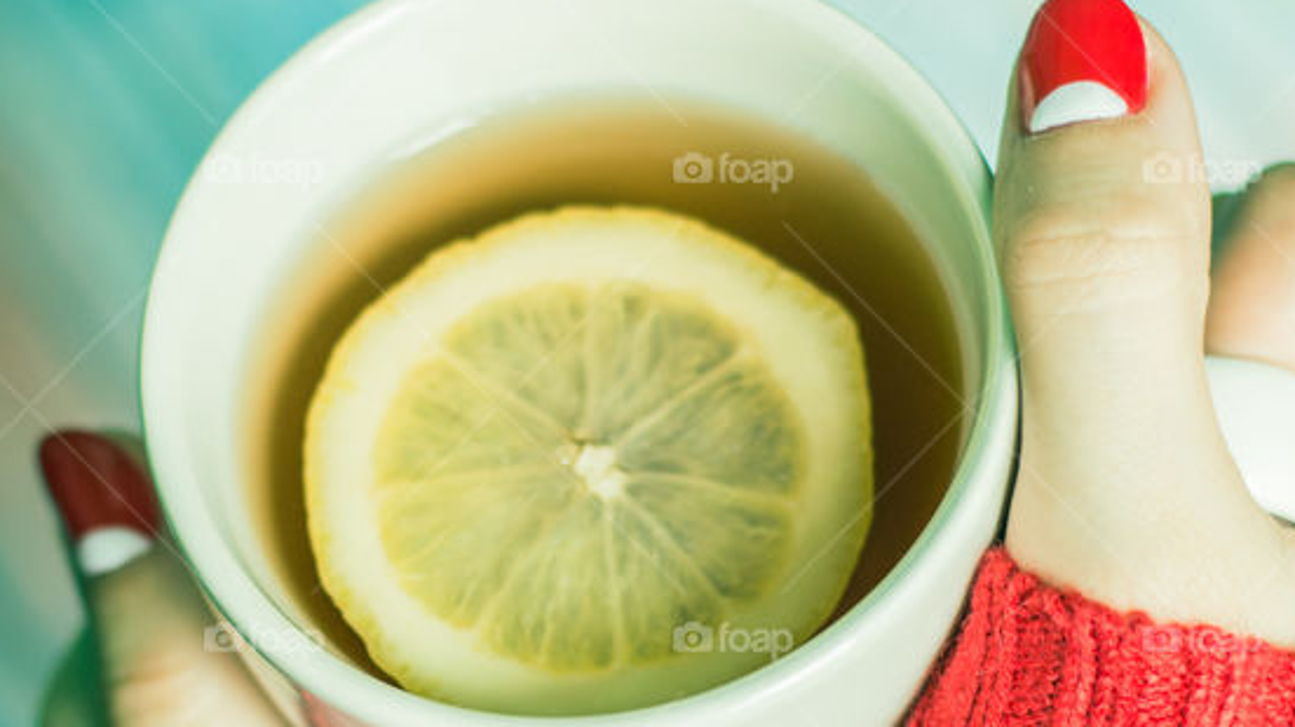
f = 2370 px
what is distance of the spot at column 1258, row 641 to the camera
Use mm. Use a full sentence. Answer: From the lens, the spot at column 1258, row 641 is about 235 millimeters away.
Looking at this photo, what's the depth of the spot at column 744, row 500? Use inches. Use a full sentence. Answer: From where the picture was taken, the spot at column 744, row 500 is about 9.8 inches away.
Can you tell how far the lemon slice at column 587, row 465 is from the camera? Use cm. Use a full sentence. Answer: Measured from the camera, the lemon slice at column 587, row 465 is 24.9 centimeters away.
